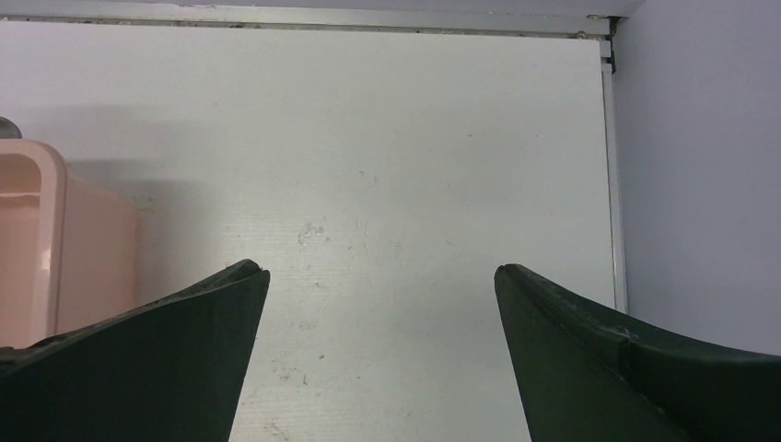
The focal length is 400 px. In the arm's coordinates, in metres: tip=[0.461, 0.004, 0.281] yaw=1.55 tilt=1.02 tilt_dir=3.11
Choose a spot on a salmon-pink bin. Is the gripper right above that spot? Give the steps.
Salmon-pink bin: pixel (69, 225)
Going straight down, the gripper lands at: (377, 275)
Error right in the picture ≈ -0.235 m
Error up in the picture ≈ 0.035 m
Picture right, in the arm's axes = (cos(yaw), sin(yaw)) = (cos(1.55), sin(1.55)) = (0.021, 1.000)
Picture up, in the arm's axes = (-sin(yaw), cos(yaw)) = (-1.000, 0.021)
Move = error right × picture right + error up × picture up = -0.235 × (0.021, 1.000) + 0.035 × (-1.000, 0.021) = (-0.040, -0.234) m
New position = tip + move = (0.461, 0.004) + (-0.040, -0.234) = (0.421, -0.230) m
Length of the move = √((-0.040)² + (-0.234)²) = 0.237 m
Lined up (within 0.02 m)? 0.237 ≥ 0.02, so no
